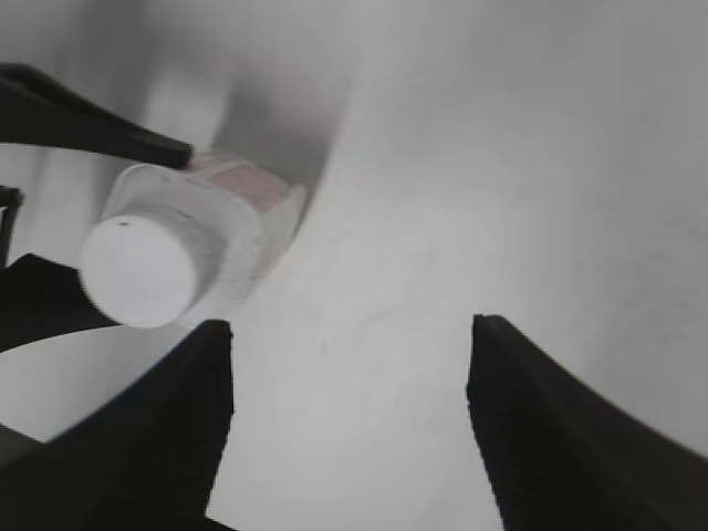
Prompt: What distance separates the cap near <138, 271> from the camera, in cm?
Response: ~17.1 cm

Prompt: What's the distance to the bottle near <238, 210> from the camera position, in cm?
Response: ~19.5 cm

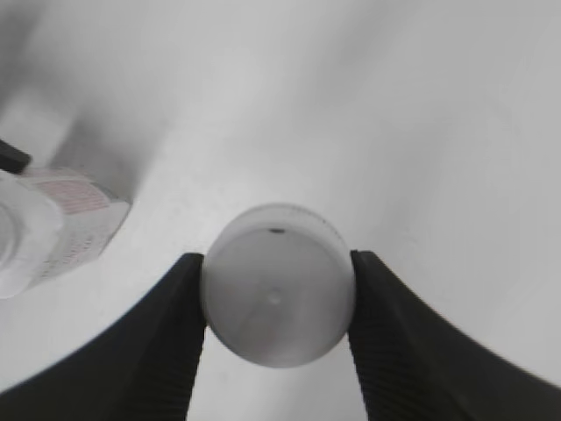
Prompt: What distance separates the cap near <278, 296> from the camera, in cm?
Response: ~9.9 cm

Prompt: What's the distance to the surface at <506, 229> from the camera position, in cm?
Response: ~30.8 cm

